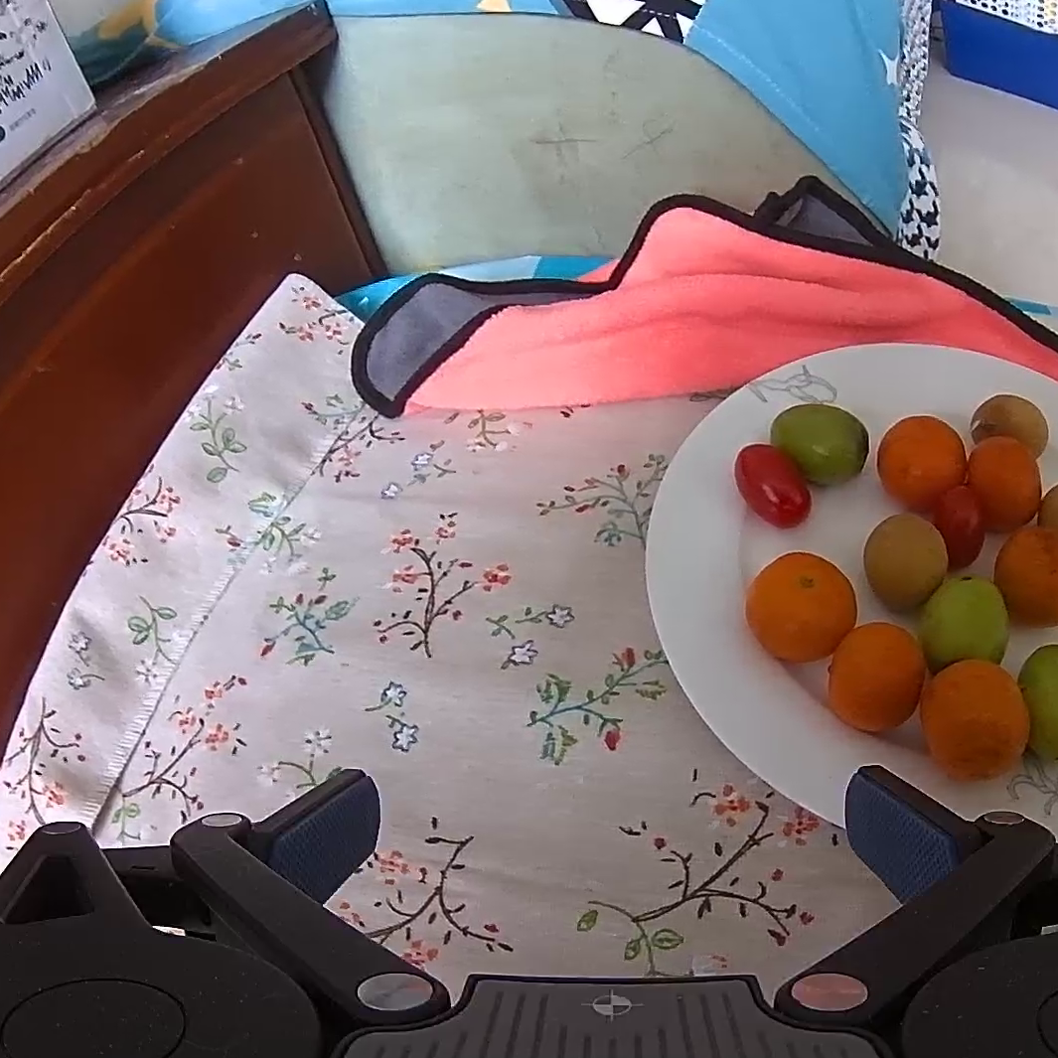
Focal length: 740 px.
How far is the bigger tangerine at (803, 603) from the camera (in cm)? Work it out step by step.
Physical span ≈ 3.1 cm
Endpoints: (762, 645), (838, 569)
Span in pixels = sqrt((838 - 762)^2 + (645 - 569)^2) = 107 px
Distance = focal length * physical span / span in pixels = 740 * 3.1 / 107 = 21.4 cm
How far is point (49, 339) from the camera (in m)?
0.223
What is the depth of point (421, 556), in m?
0.273
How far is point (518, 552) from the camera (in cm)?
26.8
